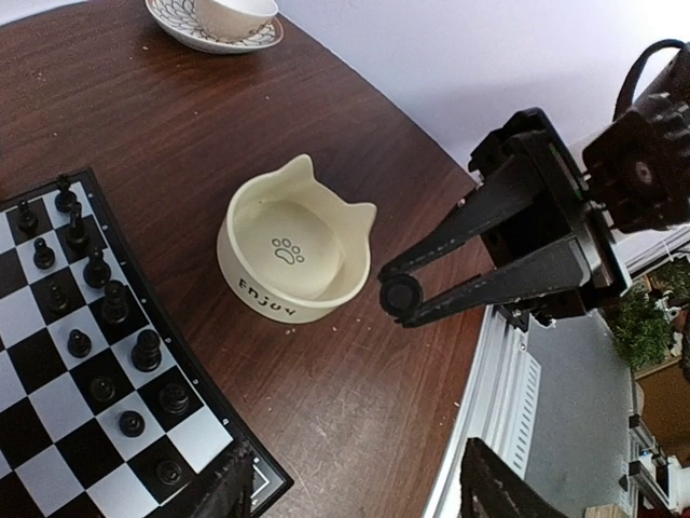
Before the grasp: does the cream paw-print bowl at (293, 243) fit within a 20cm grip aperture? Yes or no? yes
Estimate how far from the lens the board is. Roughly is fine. 14cm
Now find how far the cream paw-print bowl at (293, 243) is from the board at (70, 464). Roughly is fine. 24cm
